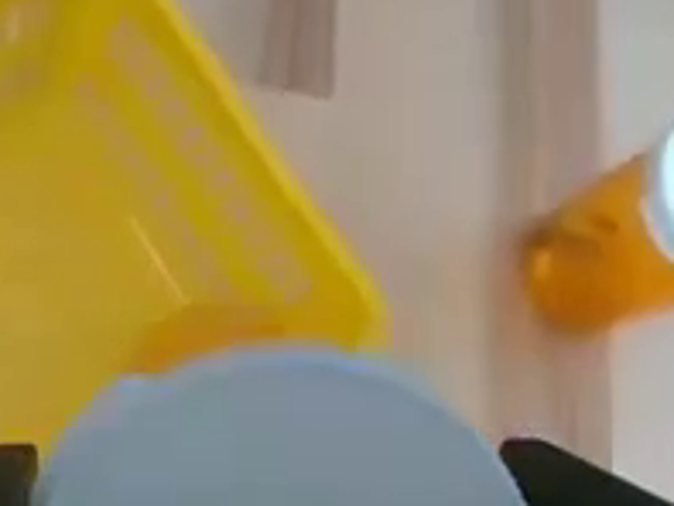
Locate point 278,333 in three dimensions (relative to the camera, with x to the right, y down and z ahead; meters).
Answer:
(-0.015, 0.019, 0.267)

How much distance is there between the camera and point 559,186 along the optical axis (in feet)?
1.15

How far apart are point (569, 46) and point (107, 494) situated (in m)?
0.31

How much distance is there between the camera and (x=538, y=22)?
36.7 centimetres

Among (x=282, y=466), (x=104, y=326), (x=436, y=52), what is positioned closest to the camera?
(x=282, y=466)

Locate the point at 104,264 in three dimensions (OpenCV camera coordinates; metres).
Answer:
(-0.060, 0.003, 0.280)

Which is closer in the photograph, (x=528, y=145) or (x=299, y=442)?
(x=299, y=442)

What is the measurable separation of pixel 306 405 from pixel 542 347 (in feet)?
0.80

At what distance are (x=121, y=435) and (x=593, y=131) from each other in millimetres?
293

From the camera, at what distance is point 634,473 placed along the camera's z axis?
1.079 ft

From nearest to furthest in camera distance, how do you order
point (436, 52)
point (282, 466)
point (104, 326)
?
point (282, 466) → point (104, 326) → point (436, 52)

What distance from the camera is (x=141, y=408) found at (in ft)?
0.30

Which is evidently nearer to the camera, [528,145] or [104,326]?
[104,326]

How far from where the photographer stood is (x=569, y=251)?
318mm

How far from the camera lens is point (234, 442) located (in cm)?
9.1

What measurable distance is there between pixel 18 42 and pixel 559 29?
0.18 metres

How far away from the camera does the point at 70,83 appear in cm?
27.7

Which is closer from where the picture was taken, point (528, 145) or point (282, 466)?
point (282, 466)

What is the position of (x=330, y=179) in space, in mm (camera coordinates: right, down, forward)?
(-3, -21, 318)

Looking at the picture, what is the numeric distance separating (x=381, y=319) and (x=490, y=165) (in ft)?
0.36

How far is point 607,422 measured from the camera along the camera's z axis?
0.33m

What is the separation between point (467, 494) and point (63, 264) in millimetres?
199

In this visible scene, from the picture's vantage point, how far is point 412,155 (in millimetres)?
331
